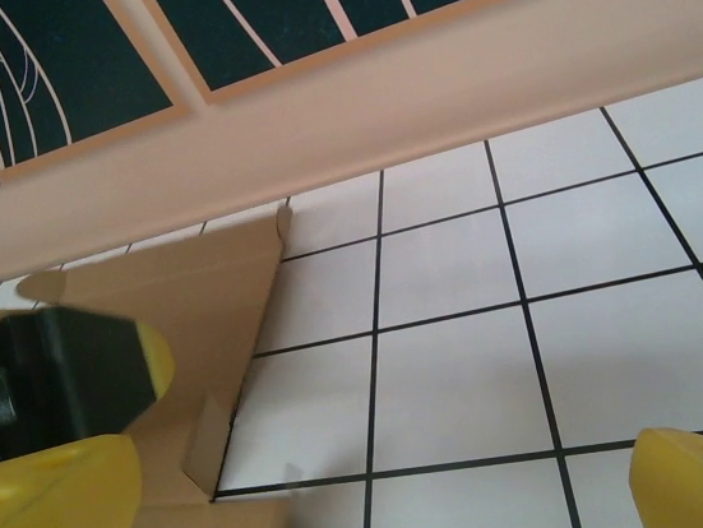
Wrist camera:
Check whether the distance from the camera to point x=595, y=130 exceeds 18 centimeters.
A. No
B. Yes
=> B
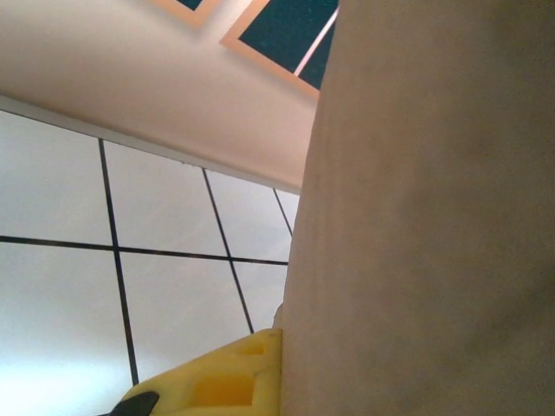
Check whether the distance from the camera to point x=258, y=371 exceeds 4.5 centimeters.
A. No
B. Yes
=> B
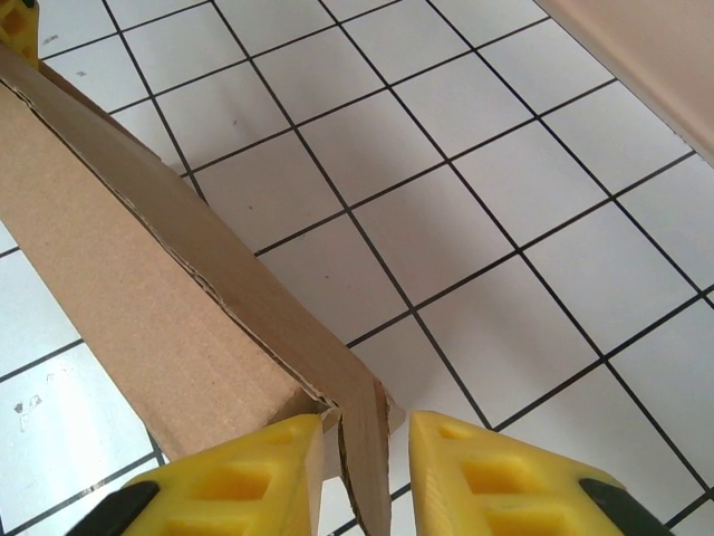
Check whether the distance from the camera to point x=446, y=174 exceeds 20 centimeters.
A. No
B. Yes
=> B
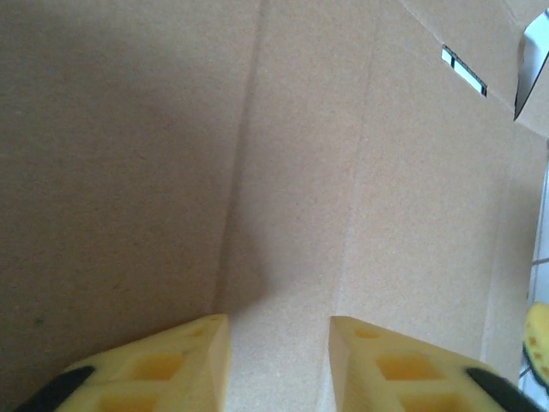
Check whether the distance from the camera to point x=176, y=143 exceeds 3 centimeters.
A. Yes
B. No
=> A
